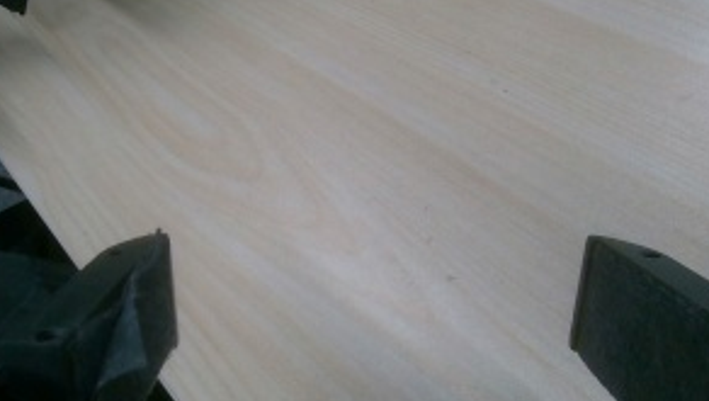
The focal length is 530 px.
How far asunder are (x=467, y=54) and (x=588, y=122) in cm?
5.1

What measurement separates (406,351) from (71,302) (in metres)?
0.090

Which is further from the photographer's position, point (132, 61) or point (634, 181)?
point (132, 61)

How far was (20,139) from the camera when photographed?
8.22 inches

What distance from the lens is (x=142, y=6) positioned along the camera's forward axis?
0.253 metres

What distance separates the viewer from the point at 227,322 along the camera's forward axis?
0.149 meters

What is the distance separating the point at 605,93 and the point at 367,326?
4.38 inches

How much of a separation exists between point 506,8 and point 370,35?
54 millimetres

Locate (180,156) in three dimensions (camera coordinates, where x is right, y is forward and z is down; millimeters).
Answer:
(-64, 190, -16)

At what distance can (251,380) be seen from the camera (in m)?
0.138

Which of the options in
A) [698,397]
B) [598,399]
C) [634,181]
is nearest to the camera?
[698,397]

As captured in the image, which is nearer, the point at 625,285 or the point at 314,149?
the point at 625,285

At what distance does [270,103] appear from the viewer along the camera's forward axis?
7.88 inches

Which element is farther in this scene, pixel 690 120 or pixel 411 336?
pixel 690 120

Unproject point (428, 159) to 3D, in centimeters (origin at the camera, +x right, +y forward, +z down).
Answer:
(2.4, 17.4, -1.3)

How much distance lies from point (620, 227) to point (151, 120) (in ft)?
0.548

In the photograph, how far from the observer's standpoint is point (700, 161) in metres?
0.159

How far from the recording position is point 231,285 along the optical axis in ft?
0.511

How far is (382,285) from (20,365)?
10.2 cm

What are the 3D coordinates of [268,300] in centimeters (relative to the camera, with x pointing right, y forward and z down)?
(-2.5, 15.1, 2.9)

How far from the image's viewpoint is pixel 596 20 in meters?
0.201

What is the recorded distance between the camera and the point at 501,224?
15.6 centimetres

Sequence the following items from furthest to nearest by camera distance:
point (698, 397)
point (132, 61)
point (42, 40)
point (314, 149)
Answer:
point (42, 40)
point (132, 61)
point (314, 149)
point (698, 397)
